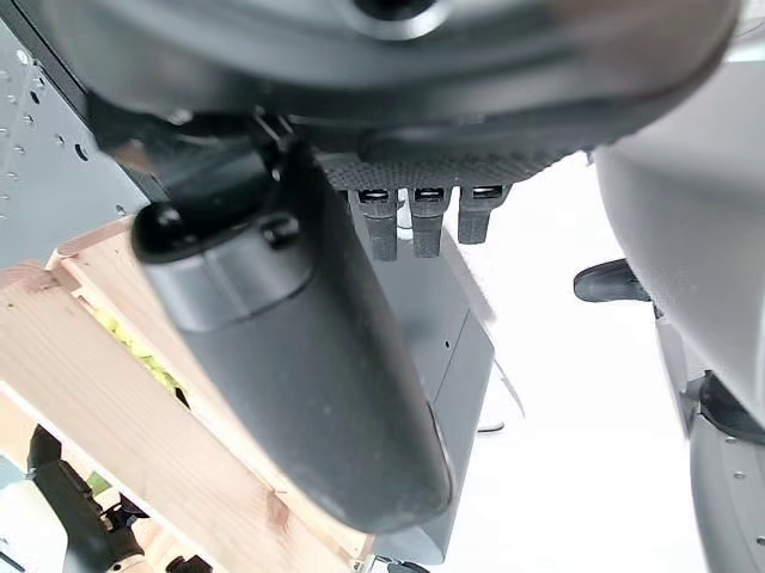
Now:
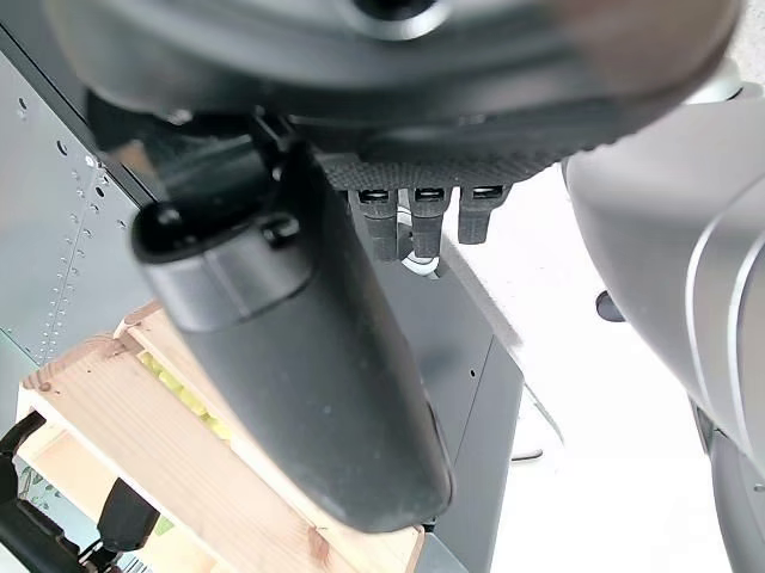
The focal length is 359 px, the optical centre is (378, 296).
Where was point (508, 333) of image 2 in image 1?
[483, 307]
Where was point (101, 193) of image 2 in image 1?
[36, 100]
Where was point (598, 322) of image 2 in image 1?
[573, 300]
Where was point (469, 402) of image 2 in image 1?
[441, 372]
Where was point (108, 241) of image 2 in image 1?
[42, 159]
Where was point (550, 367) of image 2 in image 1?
[522, 343]
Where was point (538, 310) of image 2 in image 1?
[516, 285]
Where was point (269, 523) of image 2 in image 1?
[223, 485]
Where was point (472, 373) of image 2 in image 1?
[447, 344]
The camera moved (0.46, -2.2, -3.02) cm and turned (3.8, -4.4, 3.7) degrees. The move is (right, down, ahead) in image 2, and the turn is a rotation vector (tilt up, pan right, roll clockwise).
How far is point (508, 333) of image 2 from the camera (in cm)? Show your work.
Match in image 1: (483, 307)
Lens distortion: small
With the camera's turn undone = (483, 307) rotated by (-3.8, 4.4, -3.7) degrees = (515, 324)
Shift in y = 324 - 333 = -9 px, too small to triangulate
Estimated depth ≈ 70.4 cm
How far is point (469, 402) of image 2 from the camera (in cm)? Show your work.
Match in image 1: (441, 372)
Lens distortion: small
With the camera's turn undone = (441, 372) rotated by (-3.8, 4.4, -3.7) degrees = (477, 394)
Shift in x = 477 - 469 = 8 px, too small to triangulate
Estimated depth ≈ 56.8 cm
